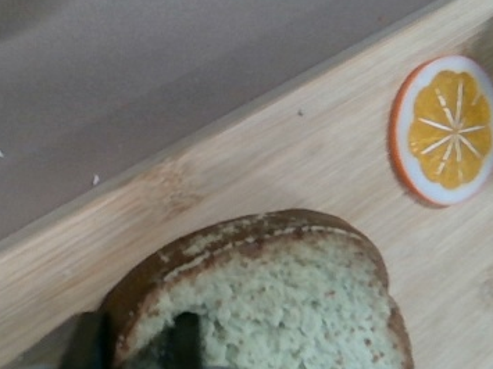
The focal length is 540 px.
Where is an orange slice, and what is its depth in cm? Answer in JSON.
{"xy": [446, 114], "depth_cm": 20.7}
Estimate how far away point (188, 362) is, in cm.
13.0
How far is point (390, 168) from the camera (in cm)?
20.3
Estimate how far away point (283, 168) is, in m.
0.185
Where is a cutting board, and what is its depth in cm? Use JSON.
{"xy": [304, 147], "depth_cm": 18.8}
